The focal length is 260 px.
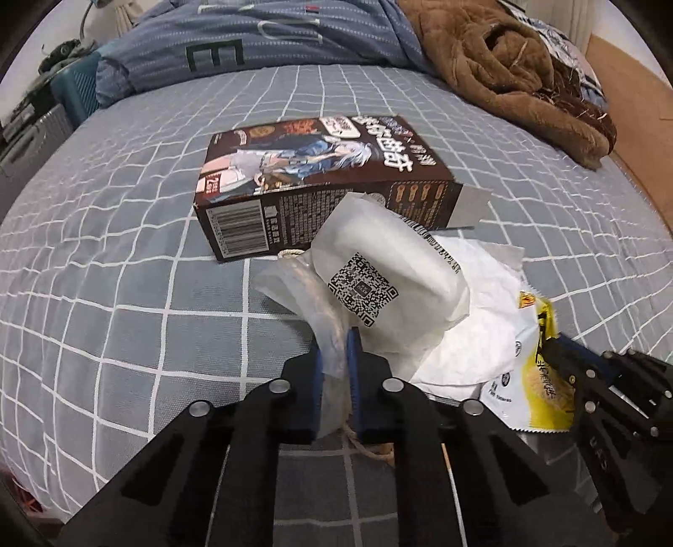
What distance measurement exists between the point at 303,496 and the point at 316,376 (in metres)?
0.06

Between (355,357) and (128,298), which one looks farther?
(128,298)

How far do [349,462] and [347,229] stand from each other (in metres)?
0.10

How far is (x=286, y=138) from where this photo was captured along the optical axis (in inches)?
5.61

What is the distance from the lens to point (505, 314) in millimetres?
127

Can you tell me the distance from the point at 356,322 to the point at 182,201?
167 mm

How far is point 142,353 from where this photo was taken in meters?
0.11

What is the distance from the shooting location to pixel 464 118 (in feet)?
1.11

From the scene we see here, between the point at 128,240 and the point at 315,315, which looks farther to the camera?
the point at 128,240

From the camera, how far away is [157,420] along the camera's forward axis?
0.301 feet

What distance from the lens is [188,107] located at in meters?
0.33

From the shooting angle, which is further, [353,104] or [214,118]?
[353,104]

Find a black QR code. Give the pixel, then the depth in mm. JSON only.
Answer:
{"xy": [379, 278], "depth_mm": 106}

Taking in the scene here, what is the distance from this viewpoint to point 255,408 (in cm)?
6.4

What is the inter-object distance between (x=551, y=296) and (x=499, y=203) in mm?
99

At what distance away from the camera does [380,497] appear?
8.3 centimetres

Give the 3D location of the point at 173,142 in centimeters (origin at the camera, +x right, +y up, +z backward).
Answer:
(-19.7, 16.5, -24.2)

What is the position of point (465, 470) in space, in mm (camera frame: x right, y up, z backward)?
(33, -49, -45)
